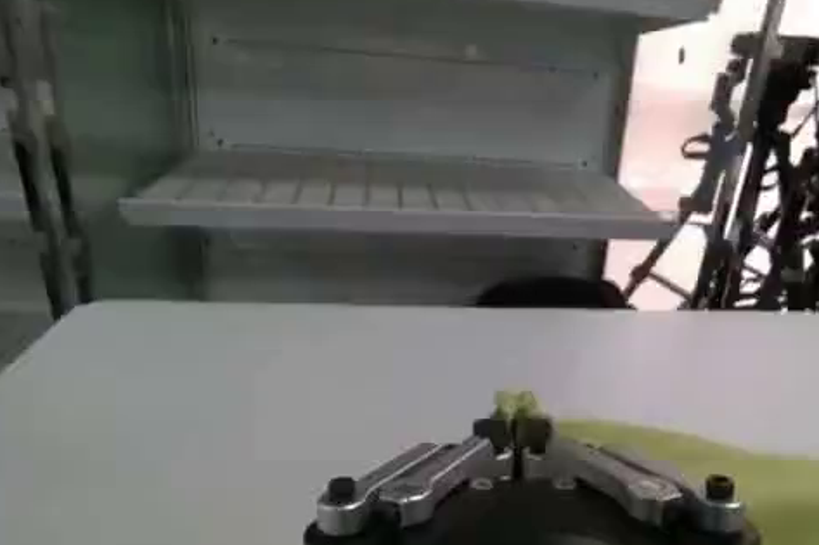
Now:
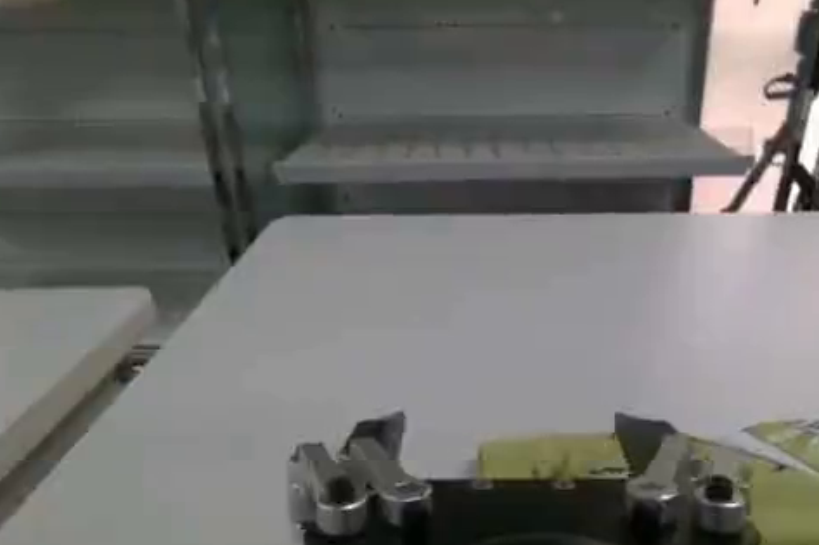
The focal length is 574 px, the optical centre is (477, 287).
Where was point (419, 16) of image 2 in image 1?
[319, 38]
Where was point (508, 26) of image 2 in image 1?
[419, 59]
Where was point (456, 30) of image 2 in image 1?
[360, 57]
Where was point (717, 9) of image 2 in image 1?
[639, 64]
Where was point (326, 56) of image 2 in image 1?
[204, 72]
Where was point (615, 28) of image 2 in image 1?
[534, 72]
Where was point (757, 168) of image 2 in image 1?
[673, 229]
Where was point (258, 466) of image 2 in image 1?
out of view
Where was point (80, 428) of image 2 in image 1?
out of view
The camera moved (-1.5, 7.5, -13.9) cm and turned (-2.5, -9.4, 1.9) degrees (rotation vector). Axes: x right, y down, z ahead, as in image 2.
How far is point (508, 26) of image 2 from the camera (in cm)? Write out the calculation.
In image 1: (419, 59)
Lens distortion: small
With the camera's turn undone = (419, 59) rotated by (2.5, 9.4, -1.9) degrees = (505, 31)
Disparity in y = 31 - 26 = 5 px, too small to triangulate
Estimated depth ≈ 129.2 cm
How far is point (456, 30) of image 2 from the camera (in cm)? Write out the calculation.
In image 1: (360, 57)
Lens distortion: small
With the camera's turn undone = (360, 57) rotated by (2.5, 9.4, -1.9) degrees = (447, 35)
Disparity in x = 447 - 456 = -9 px, too small to triangulate
Estimated depth ≈ 129.2 cm
